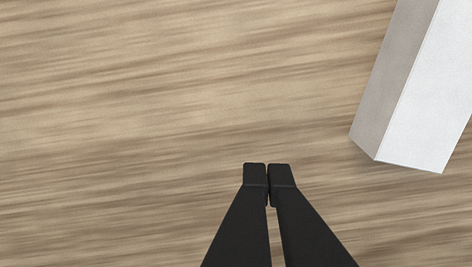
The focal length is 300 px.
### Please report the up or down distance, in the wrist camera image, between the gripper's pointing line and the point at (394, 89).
2.9cm up

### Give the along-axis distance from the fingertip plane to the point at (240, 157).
6.6cm

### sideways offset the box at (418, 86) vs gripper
7.3cm to the right

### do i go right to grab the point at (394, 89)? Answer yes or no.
Yes

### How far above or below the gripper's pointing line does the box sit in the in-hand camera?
3.2cm up

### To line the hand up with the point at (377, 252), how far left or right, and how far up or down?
9.0cm to the right, 9.9cm down

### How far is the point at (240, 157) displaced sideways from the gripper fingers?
1.2cm to the left

